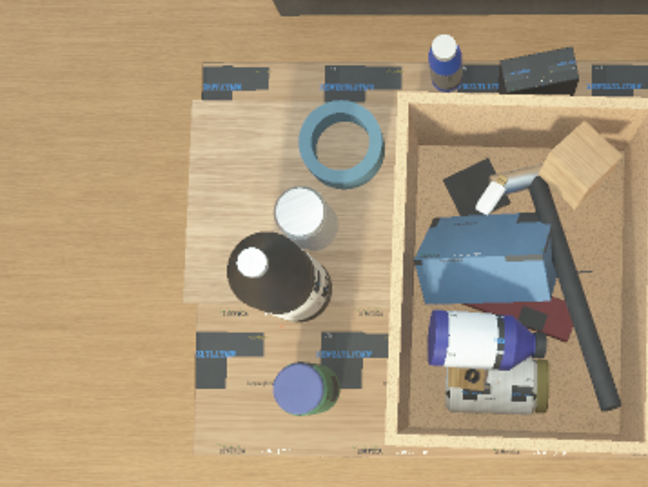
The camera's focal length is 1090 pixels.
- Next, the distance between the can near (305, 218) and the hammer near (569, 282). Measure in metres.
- Roughly 0.33m.
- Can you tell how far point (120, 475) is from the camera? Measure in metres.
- Close to 2.10m.
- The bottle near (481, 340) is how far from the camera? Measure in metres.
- I'd say 1.22m.
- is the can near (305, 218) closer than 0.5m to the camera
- no
